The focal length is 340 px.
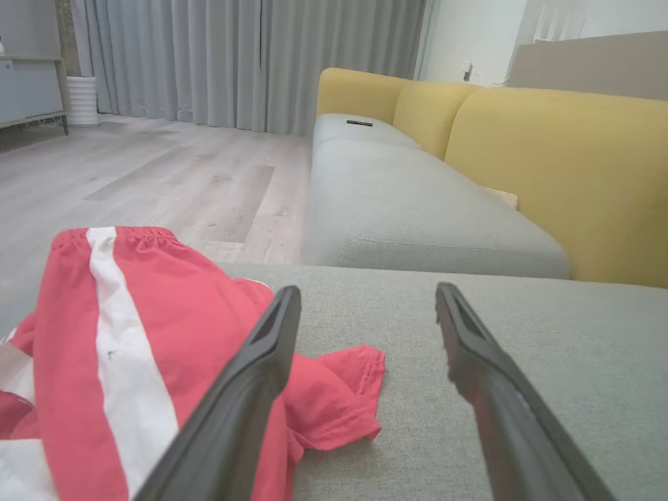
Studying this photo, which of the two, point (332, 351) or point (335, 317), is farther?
point (335, 317)

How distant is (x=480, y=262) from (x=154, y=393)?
0.651 metres

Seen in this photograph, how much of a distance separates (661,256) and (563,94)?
1.875ft

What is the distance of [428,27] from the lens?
3.031 meters

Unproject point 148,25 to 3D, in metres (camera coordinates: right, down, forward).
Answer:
(-1.647, -2.008, 3.184)

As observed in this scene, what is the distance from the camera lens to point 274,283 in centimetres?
41.1

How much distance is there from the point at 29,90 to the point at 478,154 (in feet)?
8.544

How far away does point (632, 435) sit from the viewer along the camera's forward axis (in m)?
0.243

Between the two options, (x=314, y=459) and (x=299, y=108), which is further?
(x=299, y=108)

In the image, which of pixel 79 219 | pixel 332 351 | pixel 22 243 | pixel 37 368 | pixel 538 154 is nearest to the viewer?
pixel 37 368

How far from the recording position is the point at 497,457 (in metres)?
0.064

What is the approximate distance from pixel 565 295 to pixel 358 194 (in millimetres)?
520

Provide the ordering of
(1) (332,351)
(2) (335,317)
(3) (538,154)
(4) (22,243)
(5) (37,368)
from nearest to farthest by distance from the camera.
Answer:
(5) (37,368), (1) (332,351), (2) (335,317), (3) (538,154), (4) (22,243)

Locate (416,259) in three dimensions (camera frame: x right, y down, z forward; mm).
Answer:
(168, 18, 681)

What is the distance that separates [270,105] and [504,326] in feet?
11.967

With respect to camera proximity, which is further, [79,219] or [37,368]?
[79,219]

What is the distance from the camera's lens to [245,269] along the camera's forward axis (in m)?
0.446

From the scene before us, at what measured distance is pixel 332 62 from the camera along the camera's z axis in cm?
341.8

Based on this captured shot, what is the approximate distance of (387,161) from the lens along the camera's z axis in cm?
116.0

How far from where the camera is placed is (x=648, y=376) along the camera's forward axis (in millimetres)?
305

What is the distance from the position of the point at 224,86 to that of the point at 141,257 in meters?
3.646

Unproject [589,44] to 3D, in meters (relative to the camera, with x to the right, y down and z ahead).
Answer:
(0.940, -0.768, 1.170)

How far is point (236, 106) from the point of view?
353.3 cm
